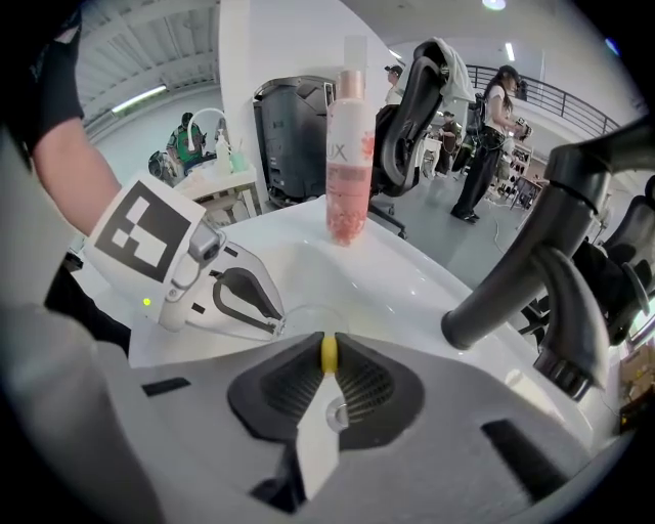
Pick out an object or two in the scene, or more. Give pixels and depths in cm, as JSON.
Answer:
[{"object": "yellow brush", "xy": [329, 353], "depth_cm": 9.5}]

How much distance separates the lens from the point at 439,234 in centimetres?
112.8

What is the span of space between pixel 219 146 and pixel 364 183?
1075mm

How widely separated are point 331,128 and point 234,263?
177 mm

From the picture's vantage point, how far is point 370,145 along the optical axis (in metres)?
0.14

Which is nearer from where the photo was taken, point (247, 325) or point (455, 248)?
point (247, 325)

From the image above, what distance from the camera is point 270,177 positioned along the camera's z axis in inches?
52.05

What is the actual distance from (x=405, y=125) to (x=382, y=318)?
32.79 inches

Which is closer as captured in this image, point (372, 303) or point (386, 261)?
point (372, 303)

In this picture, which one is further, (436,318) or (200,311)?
(436,318)

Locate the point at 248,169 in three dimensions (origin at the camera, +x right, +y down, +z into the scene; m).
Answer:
(-0.401, -0.419, 0.636)

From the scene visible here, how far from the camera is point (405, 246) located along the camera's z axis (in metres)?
0.21

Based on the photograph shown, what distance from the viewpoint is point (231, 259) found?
0.462 ft

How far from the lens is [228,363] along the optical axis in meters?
0.05

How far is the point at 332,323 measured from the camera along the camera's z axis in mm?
166

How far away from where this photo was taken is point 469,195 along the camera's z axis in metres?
1.18

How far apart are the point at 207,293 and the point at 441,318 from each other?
241mm

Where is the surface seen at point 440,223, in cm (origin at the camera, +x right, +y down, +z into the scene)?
(104.3, -30.3, 125.8)
